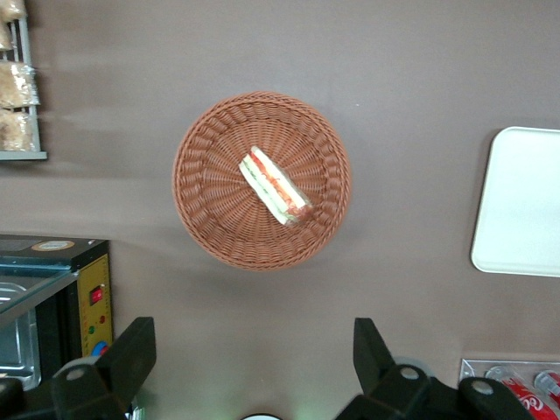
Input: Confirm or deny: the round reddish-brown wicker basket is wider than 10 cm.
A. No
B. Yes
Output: B
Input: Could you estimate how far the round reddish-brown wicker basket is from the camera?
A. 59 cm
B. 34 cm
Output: A
